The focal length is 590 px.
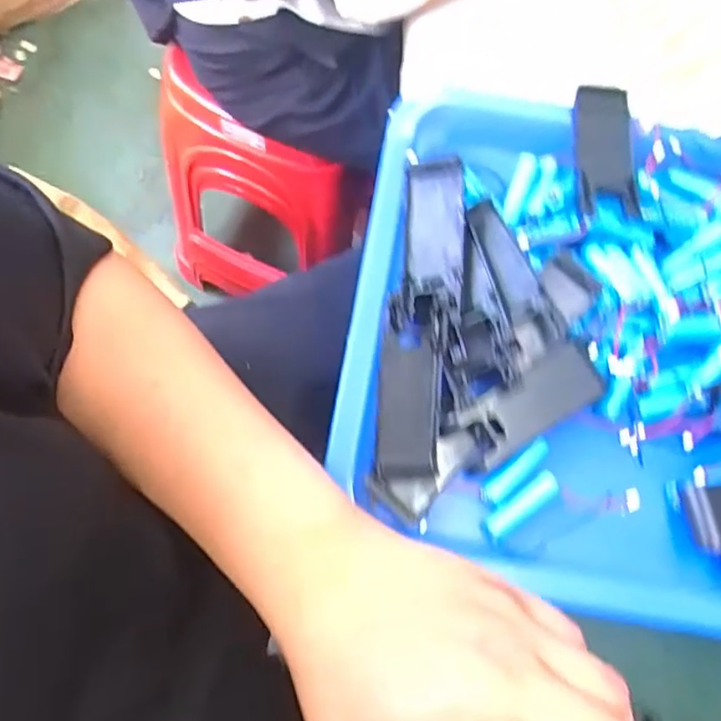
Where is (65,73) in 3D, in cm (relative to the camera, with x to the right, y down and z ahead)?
(-67.2, -65.5, 135.2)

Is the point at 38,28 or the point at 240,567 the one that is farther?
the point at 38,28

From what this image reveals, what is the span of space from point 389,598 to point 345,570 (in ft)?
0.073

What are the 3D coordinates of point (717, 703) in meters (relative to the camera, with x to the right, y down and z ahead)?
(0.200, 0.192, 0.332)

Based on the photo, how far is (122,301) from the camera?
13.45 inches

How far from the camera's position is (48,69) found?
1353 mm

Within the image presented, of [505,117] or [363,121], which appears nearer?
[505,117]

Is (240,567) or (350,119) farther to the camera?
(350,119)

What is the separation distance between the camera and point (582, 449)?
0.357m

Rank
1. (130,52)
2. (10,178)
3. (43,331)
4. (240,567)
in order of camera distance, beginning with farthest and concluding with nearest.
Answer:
(130,52), (10,178), (43,331), (240,567)

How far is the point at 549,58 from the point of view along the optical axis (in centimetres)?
59.7

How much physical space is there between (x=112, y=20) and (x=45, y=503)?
59.37 inches

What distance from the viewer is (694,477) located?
34.5cm

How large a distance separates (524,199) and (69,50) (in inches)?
54.66

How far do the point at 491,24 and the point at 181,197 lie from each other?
1.965 feet

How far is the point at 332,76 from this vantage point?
2.022 ft

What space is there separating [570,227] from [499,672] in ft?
0.906

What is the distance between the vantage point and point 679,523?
1.121 ft

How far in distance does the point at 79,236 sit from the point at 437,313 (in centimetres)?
21.6

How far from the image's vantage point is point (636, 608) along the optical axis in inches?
11.96

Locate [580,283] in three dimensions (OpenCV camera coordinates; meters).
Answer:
(0.136, -0.047, 0.367)

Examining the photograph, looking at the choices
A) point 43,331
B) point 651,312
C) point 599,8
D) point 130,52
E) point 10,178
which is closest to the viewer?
point 43,331

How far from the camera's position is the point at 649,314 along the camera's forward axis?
378 millimetres
